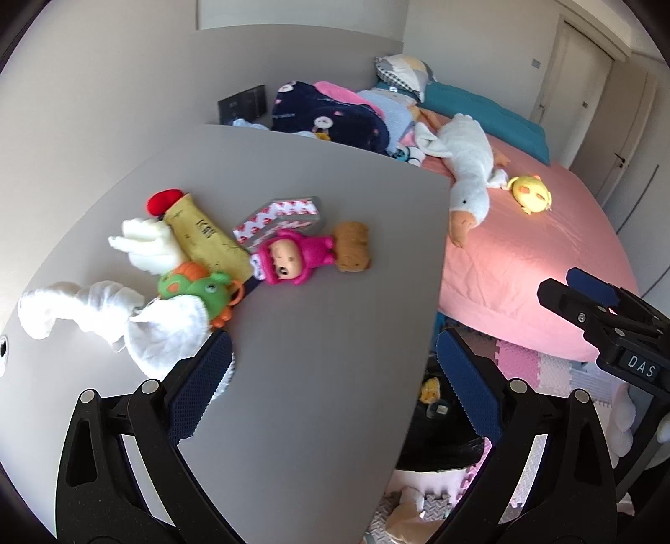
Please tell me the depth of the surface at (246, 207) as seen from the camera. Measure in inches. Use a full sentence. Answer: The camera is separated from the surface at (246, 207) by 10.6 inches.
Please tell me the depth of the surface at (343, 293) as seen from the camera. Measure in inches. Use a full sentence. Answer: The camera is separated from the surface at (343, 293) by 8.4 inches.
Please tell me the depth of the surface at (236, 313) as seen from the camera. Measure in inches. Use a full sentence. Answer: The camera is separated from the surface at (236, 313) by 7.6 inches.
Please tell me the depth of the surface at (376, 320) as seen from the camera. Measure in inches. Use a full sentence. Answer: The camera is separated from the surface at (376, 320) by 7.9 inches.
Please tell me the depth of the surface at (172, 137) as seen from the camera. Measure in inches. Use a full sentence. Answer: The camera is separated from the surface at (172, 137) by 14.6 inches.
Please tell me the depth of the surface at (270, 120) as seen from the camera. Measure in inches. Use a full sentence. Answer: The camera is separated from the surface at (270, 120) by 24.6 inches.
